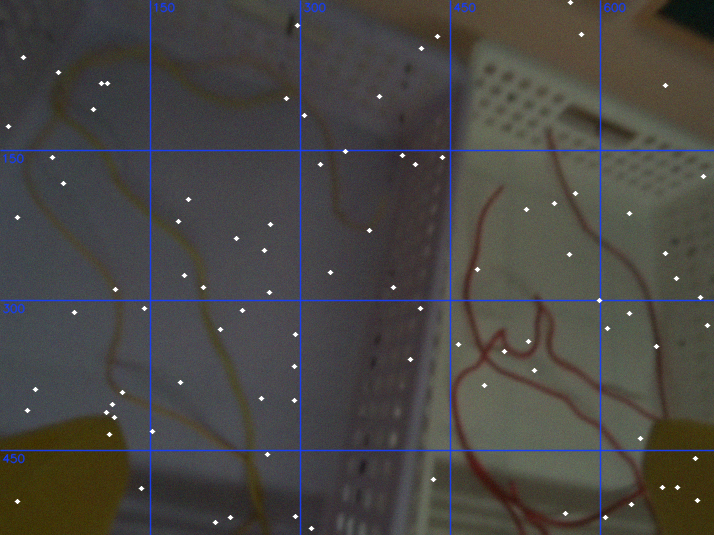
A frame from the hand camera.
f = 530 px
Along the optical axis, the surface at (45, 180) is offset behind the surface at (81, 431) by 8.7 inches.
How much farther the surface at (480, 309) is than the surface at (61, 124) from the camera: 2.4 inches.
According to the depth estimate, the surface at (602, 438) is 15.0 inches from the camera.
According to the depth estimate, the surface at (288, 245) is 13.5 inches from the camera.
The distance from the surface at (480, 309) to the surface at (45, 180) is 11.4 inches.
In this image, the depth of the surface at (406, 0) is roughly 15.5 inches.
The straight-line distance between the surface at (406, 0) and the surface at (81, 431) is 15.5 inches.
